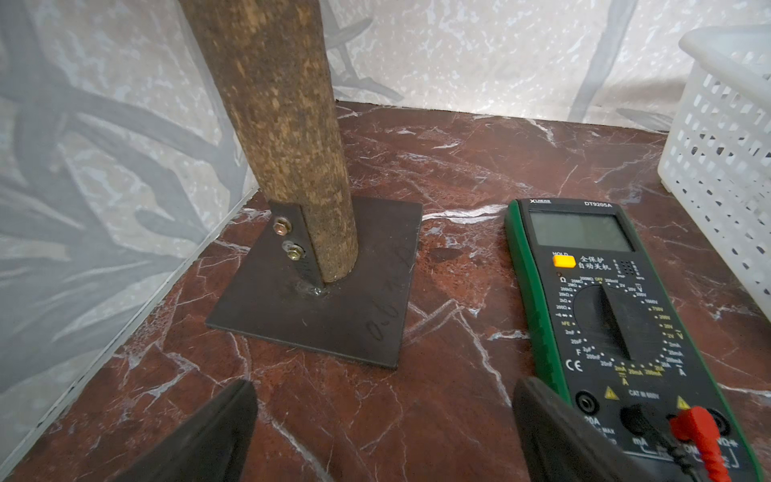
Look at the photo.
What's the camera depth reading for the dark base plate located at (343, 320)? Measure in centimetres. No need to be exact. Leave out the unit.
19
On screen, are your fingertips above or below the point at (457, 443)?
Above
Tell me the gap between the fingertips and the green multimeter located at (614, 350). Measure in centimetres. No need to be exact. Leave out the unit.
14
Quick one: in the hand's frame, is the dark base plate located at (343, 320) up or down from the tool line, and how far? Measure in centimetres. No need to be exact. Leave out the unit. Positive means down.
5
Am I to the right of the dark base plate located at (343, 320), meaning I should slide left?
Yes
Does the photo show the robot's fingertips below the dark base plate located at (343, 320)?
Yes
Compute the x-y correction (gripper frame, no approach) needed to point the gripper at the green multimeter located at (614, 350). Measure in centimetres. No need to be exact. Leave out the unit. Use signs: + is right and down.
(13, 3)
